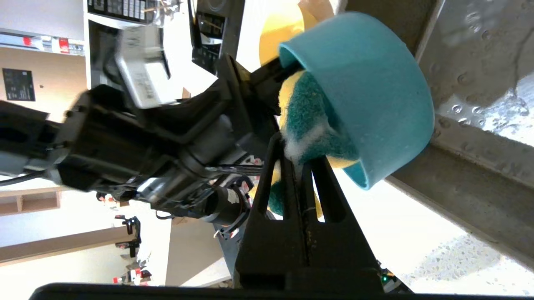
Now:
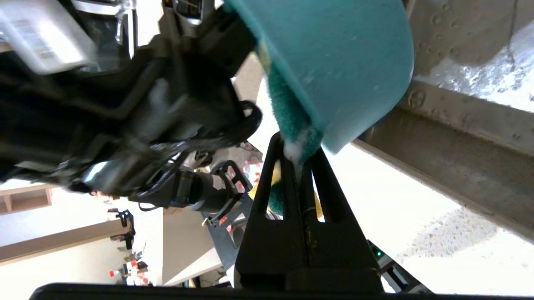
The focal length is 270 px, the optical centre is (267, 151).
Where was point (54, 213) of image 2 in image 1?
[62, 216]
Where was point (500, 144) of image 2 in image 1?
[507, 177]
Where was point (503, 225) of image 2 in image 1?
[507, 254]
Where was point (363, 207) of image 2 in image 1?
[374, 228]
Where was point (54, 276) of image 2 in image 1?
[54, 279]
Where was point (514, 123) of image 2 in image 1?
[520, 158]
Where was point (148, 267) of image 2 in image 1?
[151, 276]
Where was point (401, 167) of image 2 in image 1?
[411, 193]
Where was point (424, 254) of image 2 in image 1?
[431, 277]
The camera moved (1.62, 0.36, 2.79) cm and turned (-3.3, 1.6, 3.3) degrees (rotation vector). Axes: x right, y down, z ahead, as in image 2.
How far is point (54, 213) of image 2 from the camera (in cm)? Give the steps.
In image 1: (62, 216)
Lens distortion: small
Corrected for the turn = (62, 216) rotated by (3.3, -1.6, -3.3) degrees = (56, 213)
Shift in x = 56 - 54 = 2 px, too small to triangulate
Depth by eye: about 413.6 cm
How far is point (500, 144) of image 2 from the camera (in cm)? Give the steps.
In image 1: (507, 177)
Lens distortion: small
Corrected for the turn = (507, 177) rotated by (3.3, -1.6, -3.3) degrees = (494, 148)
Shift in x = 494 - 500 = -6 px, too small to triangulate
Depth by eye: about 35.4 cm
